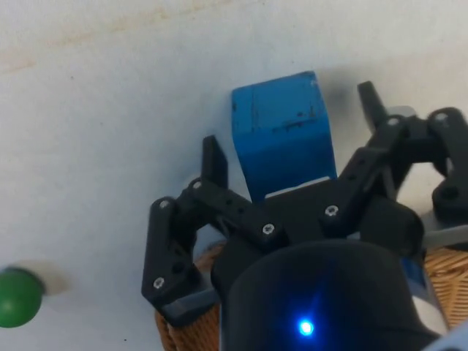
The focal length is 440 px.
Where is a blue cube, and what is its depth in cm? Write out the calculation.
Location: (281, 134)
Endpoints: (234, 147), (329, 124)
Size in the image = √((329 - 234)² + (147 - 124)²) = 98 px
Real size ≈ 4.7 cm
Depth = focal length × real size / size in the image = 440 × 4.7 / 98 = 21.1 cm
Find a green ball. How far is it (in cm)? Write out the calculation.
Location: (16, 297)
Endpoints: (23, 268), (23, 324)
Size in the image = 324 - 268 = 56 px
Real size ≈ 4.4 cm
Depth = focal length × real size / size in the image = 440 × 4.4 / 56 = 34.6 cm
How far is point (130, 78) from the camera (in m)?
0.255
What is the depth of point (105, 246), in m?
0.343
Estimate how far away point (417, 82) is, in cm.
25.8
